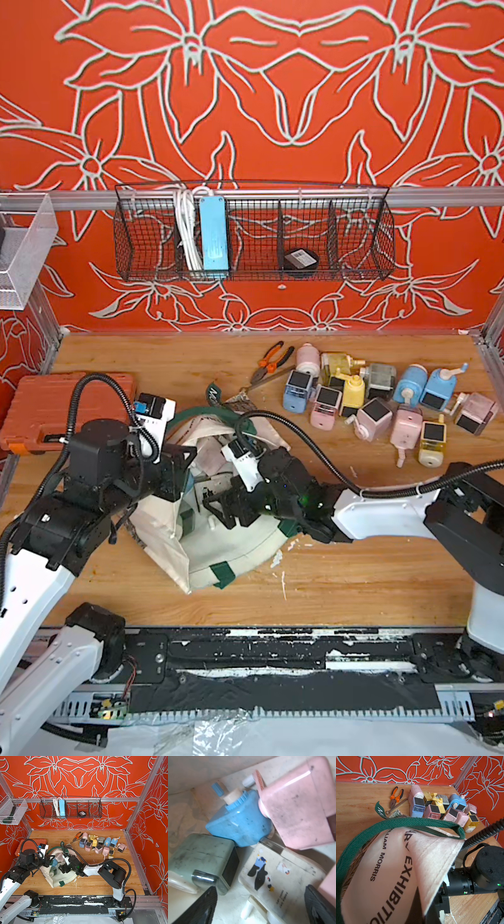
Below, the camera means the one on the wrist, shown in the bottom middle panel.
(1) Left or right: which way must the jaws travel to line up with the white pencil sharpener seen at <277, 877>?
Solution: right
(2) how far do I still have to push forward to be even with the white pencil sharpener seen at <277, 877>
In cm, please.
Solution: 2.2 centimetres
